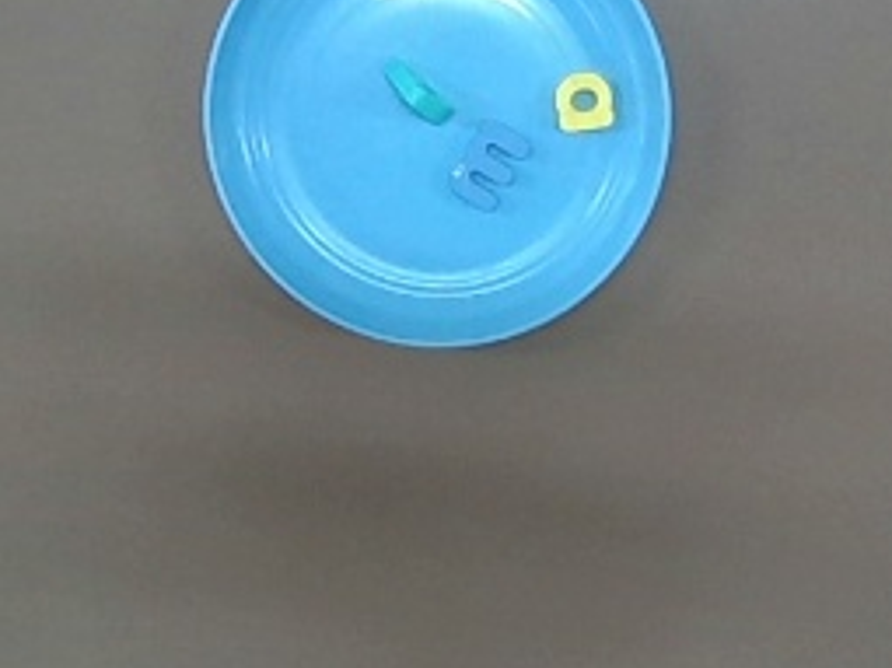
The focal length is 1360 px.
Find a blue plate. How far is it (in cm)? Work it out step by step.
Position in the image: (421, 5)
Endpoints: (204, 113), (669, 113)
Apparent size = 669 − 204 = 465 px
Actual size ≈ 19.8 cm
Distance from the camera = focal length × actual size / apparent size = 1360 × 19.8 / 465 = 57.9 cm
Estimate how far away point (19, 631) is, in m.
0.636
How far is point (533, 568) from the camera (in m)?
0.630
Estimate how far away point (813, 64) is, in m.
0.593
